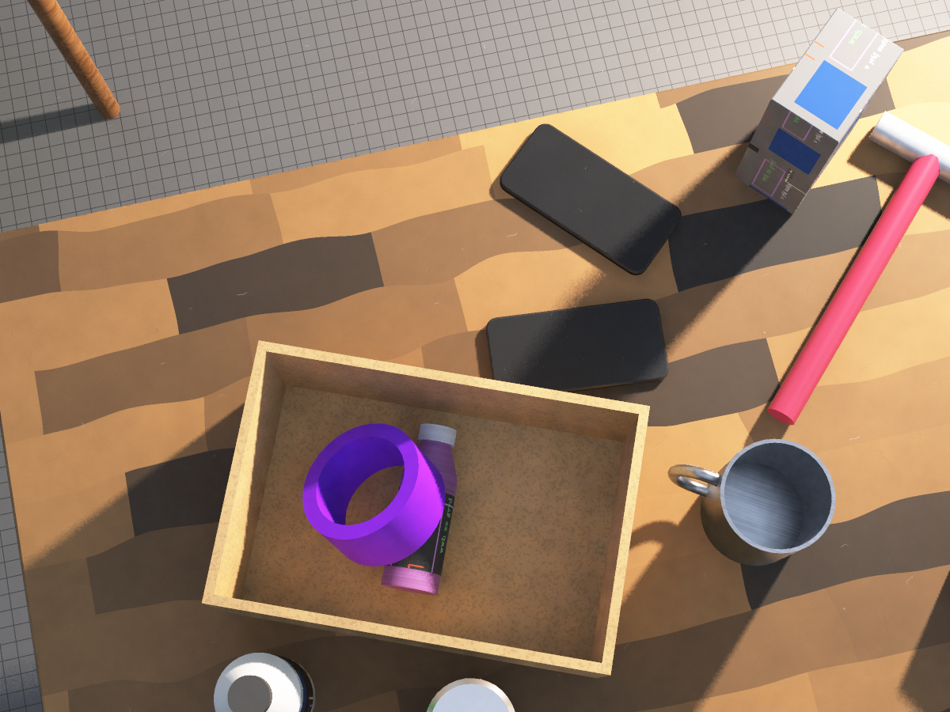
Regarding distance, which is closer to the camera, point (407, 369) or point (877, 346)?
point (407, 369)

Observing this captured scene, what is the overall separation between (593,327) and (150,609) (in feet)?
1.416

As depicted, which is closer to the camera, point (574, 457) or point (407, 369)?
point (407, 369)

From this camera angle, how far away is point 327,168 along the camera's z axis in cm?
123.0

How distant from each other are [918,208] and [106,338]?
70.0 cm

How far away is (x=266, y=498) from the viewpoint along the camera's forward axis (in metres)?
1.157

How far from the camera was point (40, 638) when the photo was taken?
1133mm

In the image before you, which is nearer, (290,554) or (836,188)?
(290,554)

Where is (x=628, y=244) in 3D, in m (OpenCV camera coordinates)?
(0.131, -0.096, 1.204)

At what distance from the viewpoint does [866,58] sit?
1079mm

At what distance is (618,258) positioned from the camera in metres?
1.201

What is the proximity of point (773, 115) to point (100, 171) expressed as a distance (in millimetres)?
1070

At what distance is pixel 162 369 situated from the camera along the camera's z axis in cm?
118.7

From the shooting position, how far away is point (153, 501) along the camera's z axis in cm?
116.0

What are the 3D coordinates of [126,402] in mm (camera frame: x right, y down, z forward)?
(-292, 39, 1180)

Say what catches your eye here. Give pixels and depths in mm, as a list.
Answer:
- box (816, 109): 1069 mm

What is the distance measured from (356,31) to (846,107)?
99.2 centimetres

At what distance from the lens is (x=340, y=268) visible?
120.8 centimetres
